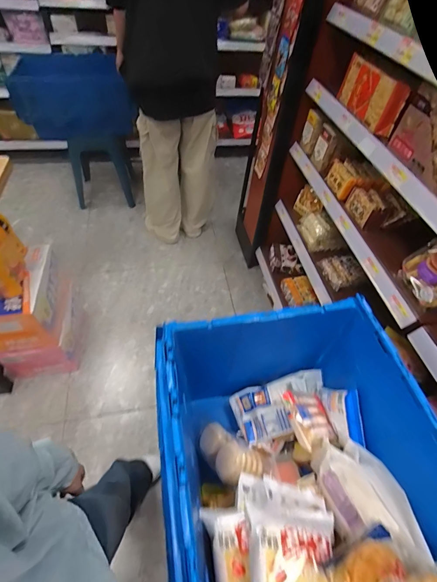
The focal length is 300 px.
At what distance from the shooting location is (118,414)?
1303 mm

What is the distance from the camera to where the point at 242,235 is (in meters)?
2.069

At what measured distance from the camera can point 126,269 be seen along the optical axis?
1.880 meters

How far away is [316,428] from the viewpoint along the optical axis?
0.635m

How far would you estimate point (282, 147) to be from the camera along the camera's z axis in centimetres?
138.9

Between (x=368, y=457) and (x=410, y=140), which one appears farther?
(x=410, y=140)

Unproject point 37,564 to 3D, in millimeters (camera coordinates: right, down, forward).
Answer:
(-157, 237, 263)

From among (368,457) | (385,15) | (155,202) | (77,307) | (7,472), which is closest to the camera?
(7,472)

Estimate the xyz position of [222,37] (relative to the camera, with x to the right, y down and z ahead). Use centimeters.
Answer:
(3.0, -185.4, 221.0)

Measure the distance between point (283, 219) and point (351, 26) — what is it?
0.813 meters

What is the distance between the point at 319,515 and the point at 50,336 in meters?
1.054

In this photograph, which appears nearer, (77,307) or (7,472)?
(7,472)

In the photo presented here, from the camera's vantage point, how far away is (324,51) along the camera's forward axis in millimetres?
1055

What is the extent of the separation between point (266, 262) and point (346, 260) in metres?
0.599

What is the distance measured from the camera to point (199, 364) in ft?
2.321

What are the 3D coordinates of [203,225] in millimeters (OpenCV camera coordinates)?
(-109, -464, 2141)

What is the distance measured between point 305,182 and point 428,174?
820mm

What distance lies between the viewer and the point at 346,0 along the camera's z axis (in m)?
0.965

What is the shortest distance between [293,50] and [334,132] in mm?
325

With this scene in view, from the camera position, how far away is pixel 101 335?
4.945 feet

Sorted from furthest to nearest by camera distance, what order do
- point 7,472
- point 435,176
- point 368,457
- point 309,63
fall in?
point 309,63 → point 435,176 → point 368,457 → point 7,472

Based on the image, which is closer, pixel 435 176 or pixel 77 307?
pixel 435 176

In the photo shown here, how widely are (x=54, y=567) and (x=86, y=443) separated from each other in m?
1.065
